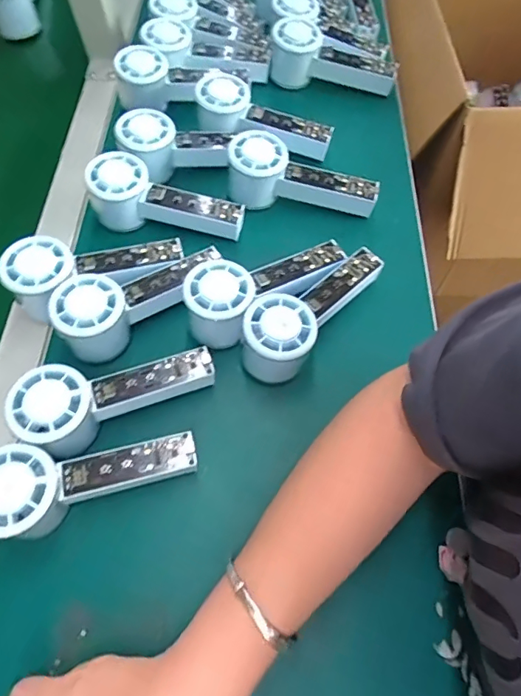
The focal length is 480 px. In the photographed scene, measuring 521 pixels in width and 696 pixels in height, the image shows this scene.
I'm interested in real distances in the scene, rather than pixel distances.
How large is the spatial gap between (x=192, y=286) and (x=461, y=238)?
38.8 cm

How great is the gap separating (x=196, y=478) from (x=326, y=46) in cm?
50.2

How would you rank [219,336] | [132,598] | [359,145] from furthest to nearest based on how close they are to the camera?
[359,145], [219,336], [132,598]

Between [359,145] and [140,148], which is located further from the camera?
[359,145]

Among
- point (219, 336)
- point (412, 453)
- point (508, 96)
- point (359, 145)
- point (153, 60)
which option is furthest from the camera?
point (508, 96)

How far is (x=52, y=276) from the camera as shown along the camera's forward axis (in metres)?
0.40

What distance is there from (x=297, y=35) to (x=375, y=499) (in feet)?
1.62

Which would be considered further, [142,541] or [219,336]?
[219,336]

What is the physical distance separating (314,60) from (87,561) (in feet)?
1.82

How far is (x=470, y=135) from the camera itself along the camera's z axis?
53.4 cm

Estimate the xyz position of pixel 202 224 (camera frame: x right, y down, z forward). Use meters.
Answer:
(-0.057, -0.122, 0.460)

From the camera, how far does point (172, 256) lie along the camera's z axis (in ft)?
1.42

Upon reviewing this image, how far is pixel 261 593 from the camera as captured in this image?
286 millimetres

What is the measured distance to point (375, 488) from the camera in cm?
31.2

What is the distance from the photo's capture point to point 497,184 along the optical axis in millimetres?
575

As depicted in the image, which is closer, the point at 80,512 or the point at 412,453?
the point at 412,453

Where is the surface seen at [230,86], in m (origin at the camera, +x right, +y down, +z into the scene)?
(-0.032, -0.280, 0.488)

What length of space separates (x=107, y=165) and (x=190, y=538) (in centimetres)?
33.2

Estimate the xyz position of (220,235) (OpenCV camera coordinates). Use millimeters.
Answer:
(-40, -113, 468)

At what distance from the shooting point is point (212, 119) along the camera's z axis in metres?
0.49

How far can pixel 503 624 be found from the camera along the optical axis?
236mm

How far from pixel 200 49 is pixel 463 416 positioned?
1.688ft

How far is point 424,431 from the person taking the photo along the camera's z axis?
0.29 metres
